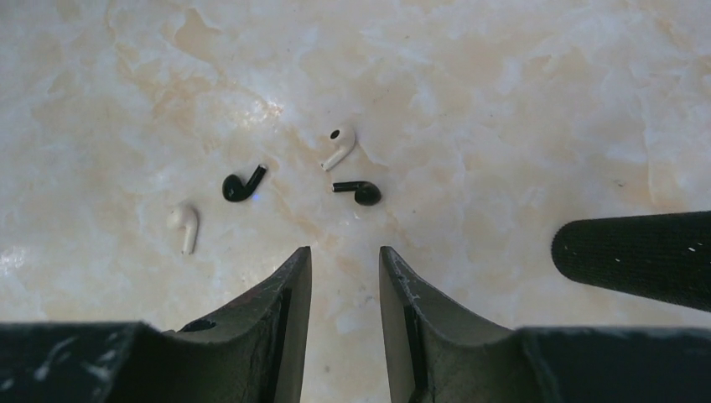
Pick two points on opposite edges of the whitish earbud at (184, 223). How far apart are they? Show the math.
True size ≈ 2.6 cm
Opposite edges: (175, 207), (195, 243)
Size in pixels = sqrt((195 - 175)^2 + (243 - 207)^2) = 41 px
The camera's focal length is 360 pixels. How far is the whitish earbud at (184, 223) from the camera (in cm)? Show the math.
Depth = focal length * true size / size in pixels = 360 * 2.6 / 41 = 22.8 cm
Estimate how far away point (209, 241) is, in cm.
23.5
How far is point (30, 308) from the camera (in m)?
0.236
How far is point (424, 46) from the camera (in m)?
0.240
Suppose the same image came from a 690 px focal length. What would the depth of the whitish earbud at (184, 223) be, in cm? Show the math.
Depth = focal length * true size / size in pixels = 690 * 2.6 / 41 = 43.8 cm
